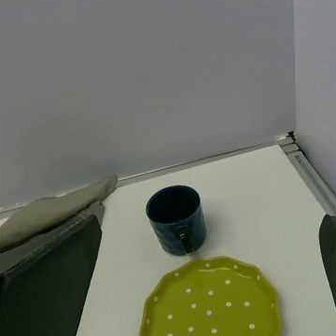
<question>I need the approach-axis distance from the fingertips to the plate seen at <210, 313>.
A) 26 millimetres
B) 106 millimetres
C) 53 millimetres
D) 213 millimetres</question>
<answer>B</answer>
